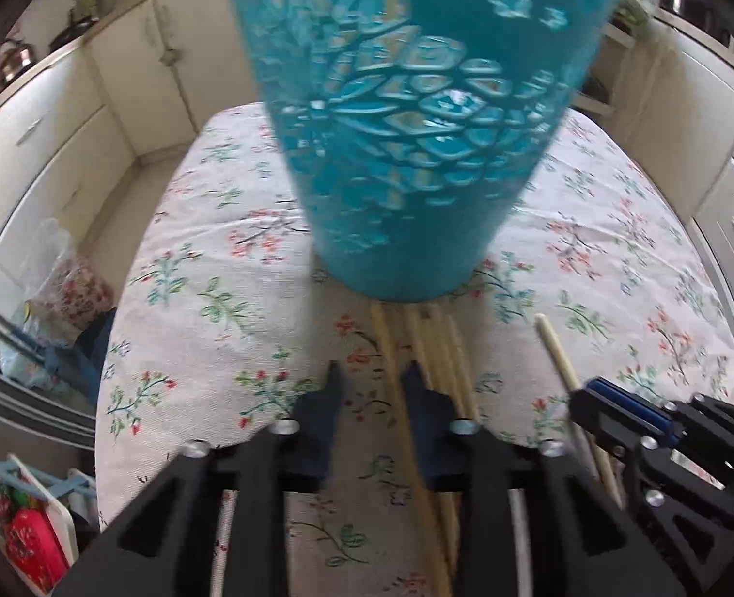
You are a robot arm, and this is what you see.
If I'm looking through this camera, how far away is the point at (274, 88)? No need to be exact.
0.07 m.

Report the depth value at the point at (355, 44). No need to be exact.
0.04 m.

What's the camera-distance offset of the point at (605, 149) beyond the point at (225, 353)? No need to be exact.
0.10 m.

